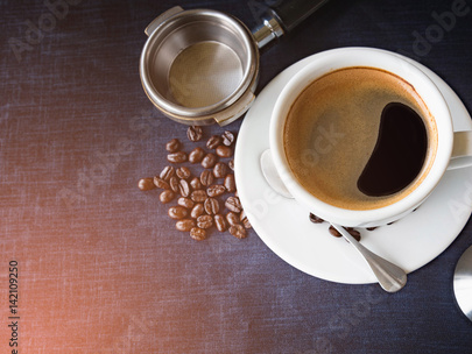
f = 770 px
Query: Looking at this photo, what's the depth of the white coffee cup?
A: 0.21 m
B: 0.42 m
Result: B
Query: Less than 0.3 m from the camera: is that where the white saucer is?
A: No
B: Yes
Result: A
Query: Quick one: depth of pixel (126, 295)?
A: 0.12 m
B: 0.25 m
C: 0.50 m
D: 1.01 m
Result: C
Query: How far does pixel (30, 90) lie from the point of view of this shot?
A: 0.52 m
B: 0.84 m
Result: A
